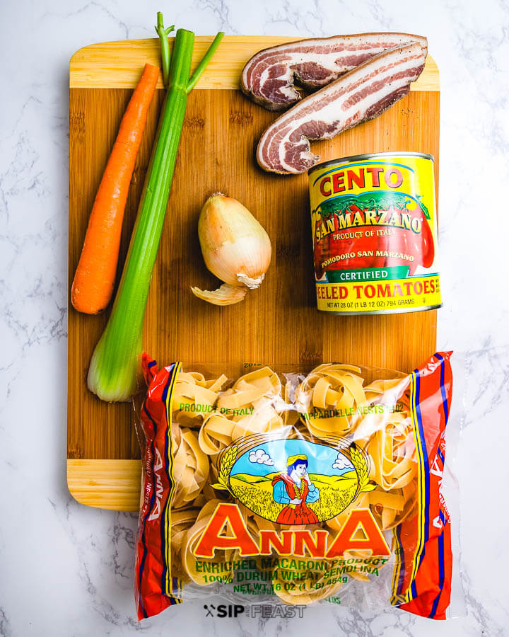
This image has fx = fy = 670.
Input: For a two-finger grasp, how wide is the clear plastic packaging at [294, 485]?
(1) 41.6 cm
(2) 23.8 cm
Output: 2
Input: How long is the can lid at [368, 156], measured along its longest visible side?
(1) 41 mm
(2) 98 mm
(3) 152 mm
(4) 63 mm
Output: 2
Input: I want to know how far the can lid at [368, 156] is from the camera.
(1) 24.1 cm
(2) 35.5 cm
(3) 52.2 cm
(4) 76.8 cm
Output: 3
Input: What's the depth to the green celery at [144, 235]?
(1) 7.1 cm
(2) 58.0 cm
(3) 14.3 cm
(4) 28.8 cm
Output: 2
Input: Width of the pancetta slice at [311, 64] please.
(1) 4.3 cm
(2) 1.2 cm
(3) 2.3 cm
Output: 1
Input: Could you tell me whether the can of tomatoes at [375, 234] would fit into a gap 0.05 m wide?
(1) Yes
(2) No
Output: 2
